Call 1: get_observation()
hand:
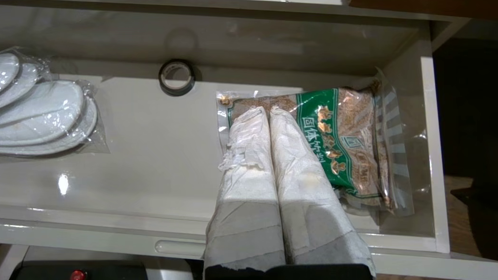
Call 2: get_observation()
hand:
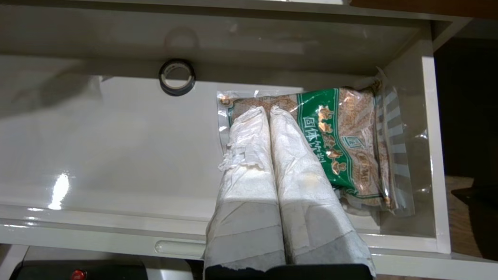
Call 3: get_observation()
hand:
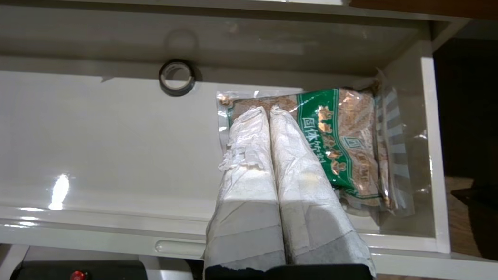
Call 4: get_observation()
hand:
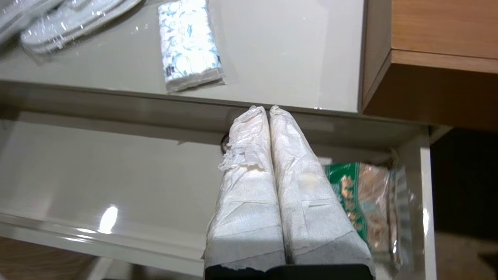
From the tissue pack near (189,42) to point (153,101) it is 135 millimeters.
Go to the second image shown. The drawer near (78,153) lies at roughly 509 millimeters from the camera.
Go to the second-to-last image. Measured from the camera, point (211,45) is 470 millimeters away.
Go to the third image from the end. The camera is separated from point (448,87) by 997 millimeters.
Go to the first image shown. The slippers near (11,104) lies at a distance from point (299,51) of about 467 millimeters.
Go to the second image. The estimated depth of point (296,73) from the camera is 542 millimeters.
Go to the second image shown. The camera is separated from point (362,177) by 454 millimeters.
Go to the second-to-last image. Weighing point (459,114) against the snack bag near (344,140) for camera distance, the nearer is the snack bag near (344,140).
